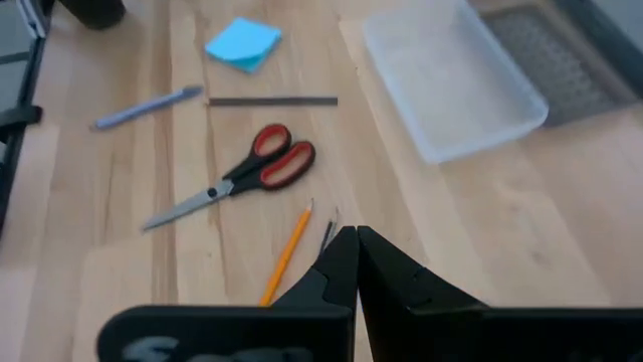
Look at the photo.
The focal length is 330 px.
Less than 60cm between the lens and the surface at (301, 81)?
Yes

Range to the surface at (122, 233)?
Its depth is about 33.1cm.

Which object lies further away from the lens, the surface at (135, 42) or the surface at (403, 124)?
The farther one is the surface at (135, 42).

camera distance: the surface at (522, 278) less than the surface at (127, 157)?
Yes

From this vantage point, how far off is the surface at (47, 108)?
Roughly 41.2cm.

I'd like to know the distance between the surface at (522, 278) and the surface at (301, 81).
It's about 31.8cm.

